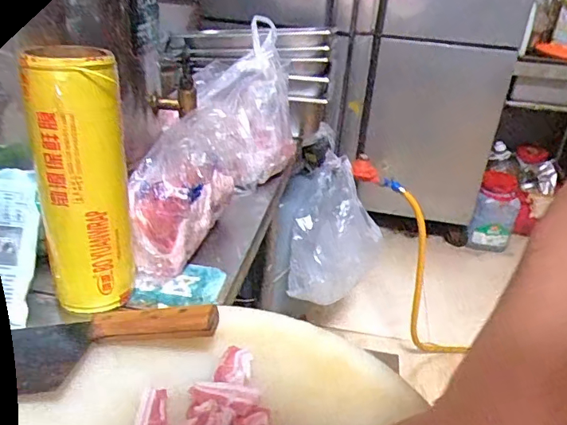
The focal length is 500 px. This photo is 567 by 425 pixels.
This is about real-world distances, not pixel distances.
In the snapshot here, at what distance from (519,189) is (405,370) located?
107.2cm

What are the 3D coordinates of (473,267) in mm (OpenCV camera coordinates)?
(790, 230, 2085)

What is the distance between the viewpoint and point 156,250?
1.919 feet

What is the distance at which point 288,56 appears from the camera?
0.942 metres

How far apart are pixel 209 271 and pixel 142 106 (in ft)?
0.838

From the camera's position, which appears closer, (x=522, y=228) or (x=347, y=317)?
(x=347, y=317)

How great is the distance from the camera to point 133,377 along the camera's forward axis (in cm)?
43.2

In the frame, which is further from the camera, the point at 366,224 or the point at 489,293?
the point at 489,293

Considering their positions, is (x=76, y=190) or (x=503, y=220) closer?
(x=76, y=190)

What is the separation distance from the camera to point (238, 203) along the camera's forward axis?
2.667 ft

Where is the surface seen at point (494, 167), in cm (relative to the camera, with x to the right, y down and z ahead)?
(90.3, -19.2, 214.2)

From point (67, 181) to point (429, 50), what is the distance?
5.696 ft

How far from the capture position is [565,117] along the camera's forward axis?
2.223 m

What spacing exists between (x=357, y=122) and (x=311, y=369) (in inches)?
64.98

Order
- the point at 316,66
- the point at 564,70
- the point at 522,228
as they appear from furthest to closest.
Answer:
the point at 522,228 → the point at 564,70 → the point at 316,66

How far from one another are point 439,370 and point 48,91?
145.9 cm

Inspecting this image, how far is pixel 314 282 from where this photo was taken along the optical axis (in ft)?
4.456

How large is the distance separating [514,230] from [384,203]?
2.223 ft

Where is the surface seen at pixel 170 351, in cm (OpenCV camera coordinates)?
(-10.3, 12.7, 45.7)

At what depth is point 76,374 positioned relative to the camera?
0.425 m

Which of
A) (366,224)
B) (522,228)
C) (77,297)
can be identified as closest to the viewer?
(77,297)

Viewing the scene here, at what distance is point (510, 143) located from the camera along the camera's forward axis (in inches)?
89.40

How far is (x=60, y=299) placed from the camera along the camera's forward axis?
53.5 centimetres
